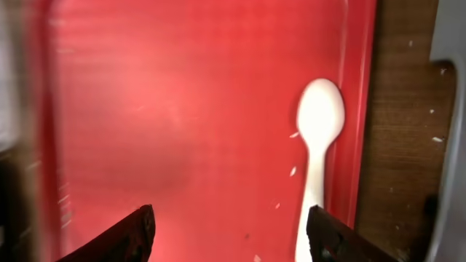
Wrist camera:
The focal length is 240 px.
Query: Find the gripper displacement, left-right and up-down in the camera view, that aligns it with the white spoon. Use m.
Result: right by 0.067 metres / up by 0.012 metres
Query: Tell me how much farther the gripper must advance to line up with the white spoon. Use m.
Result: 0.095 metres
Query: The red tray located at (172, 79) is on the left or the right of the end effector?
Result: left
Query: What's the approach distance from the fingertips to the red tray? Use m.
Result: 0.135 metres
Query: vertical gripper-frame offset to the red tray? Use m.
Result: up by 0.026 metres
